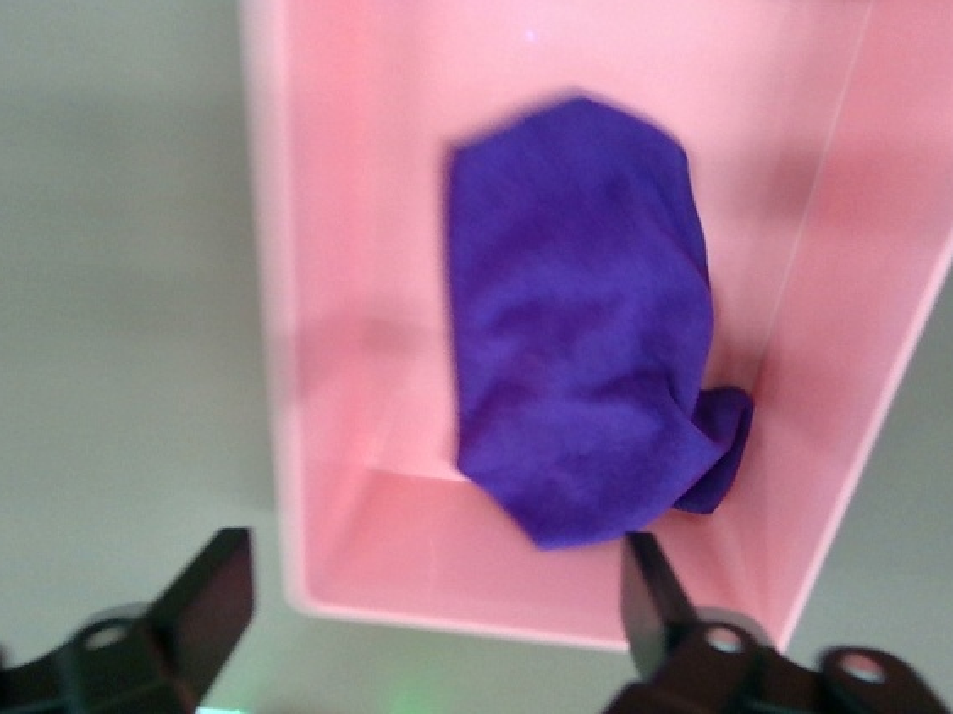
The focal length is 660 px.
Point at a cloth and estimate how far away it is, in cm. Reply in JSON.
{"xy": [591, 433], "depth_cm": 35.0}
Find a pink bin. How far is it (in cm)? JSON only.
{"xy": [828, 53], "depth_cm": 28.6}
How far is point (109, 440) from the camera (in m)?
0.410
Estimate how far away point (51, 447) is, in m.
0.416
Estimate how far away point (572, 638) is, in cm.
32.0
